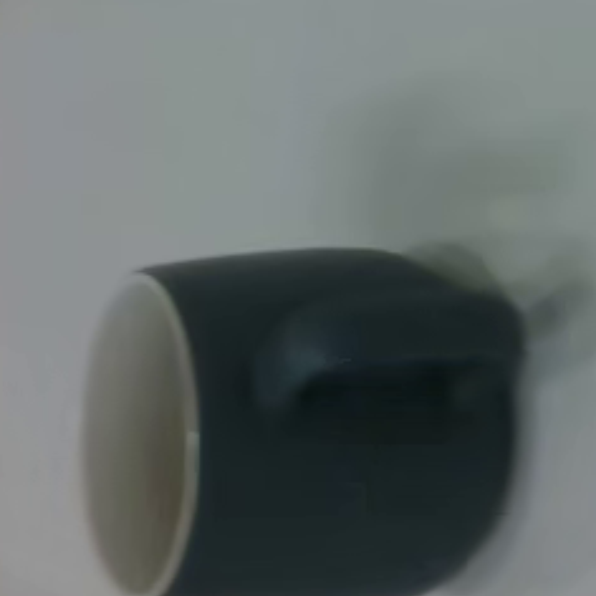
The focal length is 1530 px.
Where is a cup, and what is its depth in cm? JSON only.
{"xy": [296, 433], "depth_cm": 34.2}
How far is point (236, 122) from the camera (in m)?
0.527
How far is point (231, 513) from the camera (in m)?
0.337
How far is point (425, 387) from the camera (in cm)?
35.9
